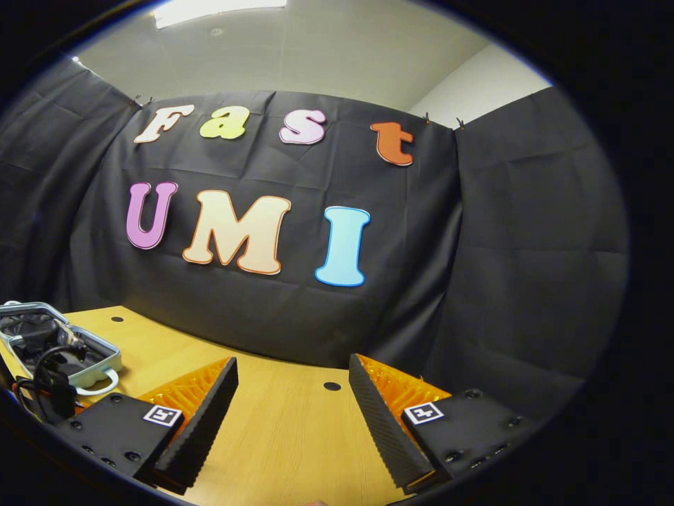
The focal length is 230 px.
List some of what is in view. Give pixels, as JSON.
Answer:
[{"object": "suitcase", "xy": [56, 344]}]

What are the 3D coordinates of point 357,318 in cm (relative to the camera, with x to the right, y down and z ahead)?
(7.7, 25.8, 76.1)

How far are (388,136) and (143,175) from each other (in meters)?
1.111

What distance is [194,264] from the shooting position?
0.680m

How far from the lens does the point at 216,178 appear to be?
0.720 m

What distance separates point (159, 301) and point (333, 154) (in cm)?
96.7

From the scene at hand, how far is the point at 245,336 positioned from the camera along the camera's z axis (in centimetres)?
70.9

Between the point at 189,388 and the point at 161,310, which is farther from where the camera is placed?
the point at 161,310

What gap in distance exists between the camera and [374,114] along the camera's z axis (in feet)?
2.799

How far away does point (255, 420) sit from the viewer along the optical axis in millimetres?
359

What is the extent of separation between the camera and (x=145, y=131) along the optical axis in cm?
66.6

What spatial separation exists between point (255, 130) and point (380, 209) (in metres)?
0.640

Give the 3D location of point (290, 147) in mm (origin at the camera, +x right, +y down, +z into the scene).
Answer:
(-167, -480, 785)

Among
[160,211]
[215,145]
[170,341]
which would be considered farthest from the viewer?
[215,145]

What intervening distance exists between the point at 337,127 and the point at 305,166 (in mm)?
273

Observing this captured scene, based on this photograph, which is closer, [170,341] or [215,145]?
[170,341]

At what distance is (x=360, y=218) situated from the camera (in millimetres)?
792

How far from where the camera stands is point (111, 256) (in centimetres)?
61.0
